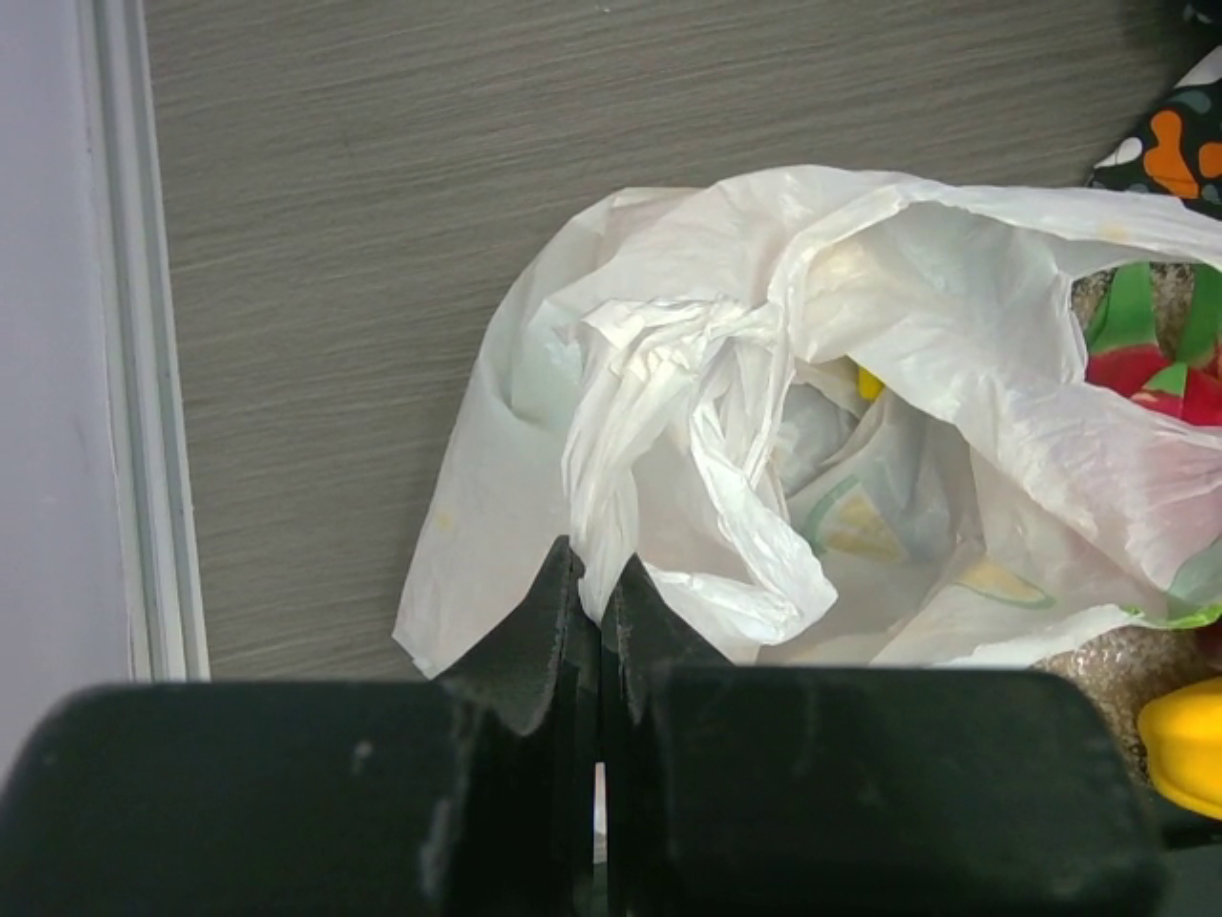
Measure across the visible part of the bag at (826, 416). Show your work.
Actual size ≈ 30.0 cm
Edges: (457, 422), (1146, 411)
Apparent size = √((1146 − 457)² + (422 − 411)²) = 689 px
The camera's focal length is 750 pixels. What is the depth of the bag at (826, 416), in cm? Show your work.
Distance = focal length × actual size ÷ apparent size = 750 × 30.0 ÷ 689 = 32.7 cm
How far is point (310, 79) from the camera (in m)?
0.45
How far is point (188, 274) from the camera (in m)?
0.43
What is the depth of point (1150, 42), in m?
0.43
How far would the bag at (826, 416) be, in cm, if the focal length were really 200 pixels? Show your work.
Distance = focal length × actual size ÷ apparent size = 200 × 30.0 ÷ 689 = 8.7 cm
